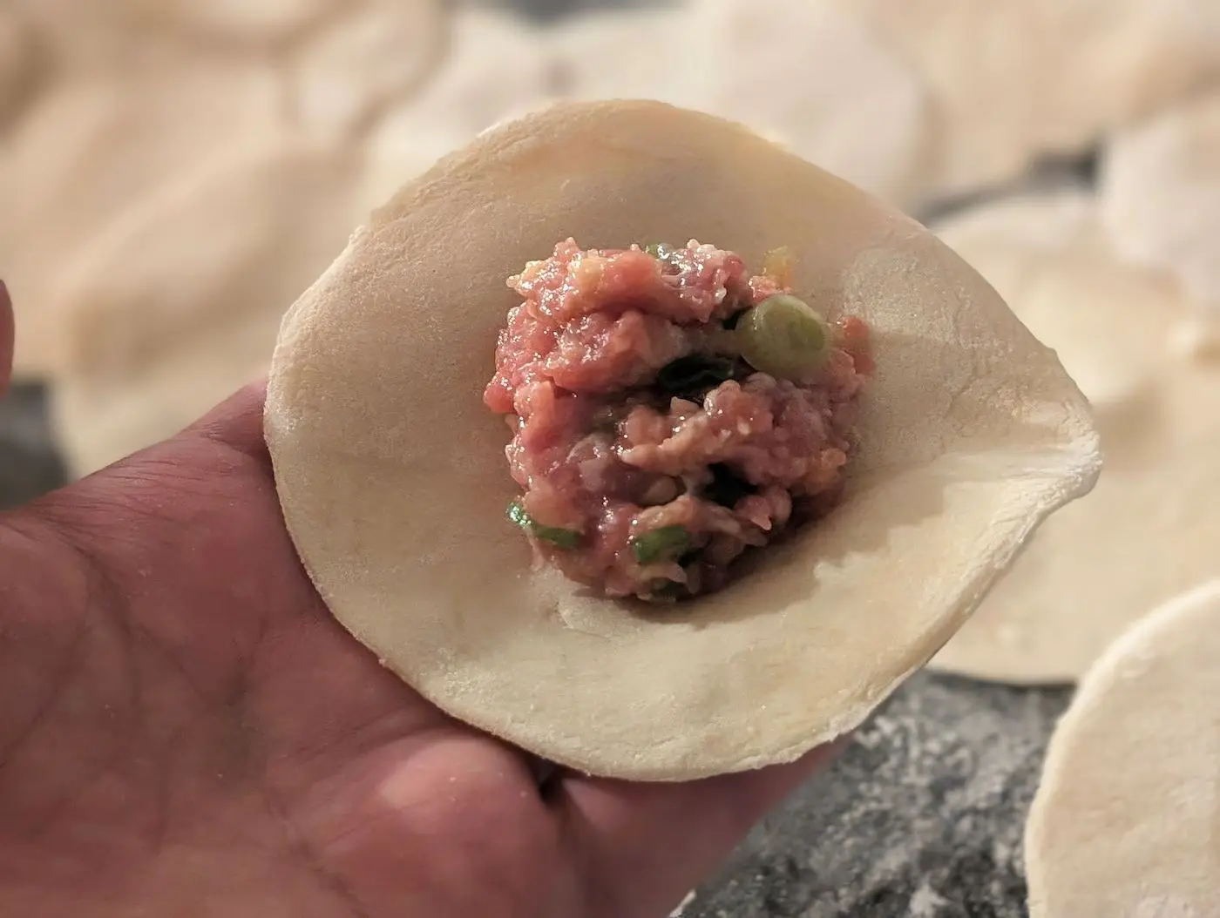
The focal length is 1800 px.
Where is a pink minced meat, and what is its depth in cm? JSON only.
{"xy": [653, 433], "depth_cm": 19.9}
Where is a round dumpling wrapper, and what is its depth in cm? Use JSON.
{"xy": [454, 485], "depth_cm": 21.2}
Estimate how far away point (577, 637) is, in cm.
20.4
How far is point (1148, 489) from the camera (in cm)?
28.2
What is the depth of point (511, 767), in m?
0.20
